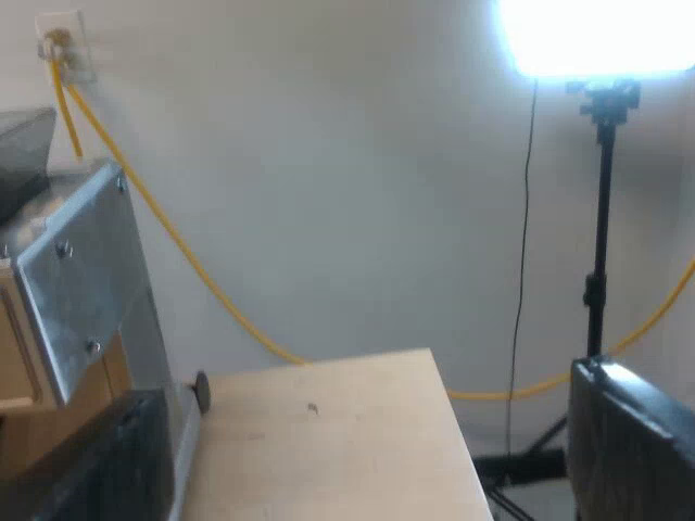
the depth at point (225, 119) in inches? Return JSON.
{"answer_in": 46.5}

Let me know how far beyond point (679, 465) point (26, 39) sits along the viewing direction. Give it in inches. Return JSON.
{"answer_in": 40.2}

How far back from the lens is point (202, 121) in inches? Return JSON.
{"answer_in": 46.3}

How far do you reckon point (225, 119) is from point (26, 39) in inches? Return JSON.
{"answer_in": 13.4}

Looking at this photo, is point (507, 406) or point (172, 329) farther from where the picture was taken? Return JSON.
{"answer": "point (507, 406)"}

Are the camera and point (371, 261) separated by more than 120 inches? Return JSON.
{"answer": false}

